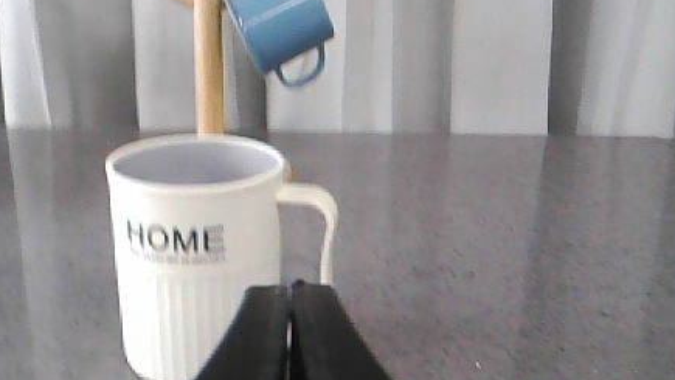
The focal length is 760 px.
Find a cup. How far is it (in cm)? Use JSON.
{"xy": [280, 14], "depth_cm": 56.7}
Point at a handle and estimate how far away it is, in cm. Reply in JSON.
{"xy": [311, 196], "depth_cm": 34.7}
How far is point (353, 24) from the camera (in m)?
0.73
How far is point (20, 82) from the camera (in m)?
0.77
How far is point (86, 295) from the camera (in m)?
0.43
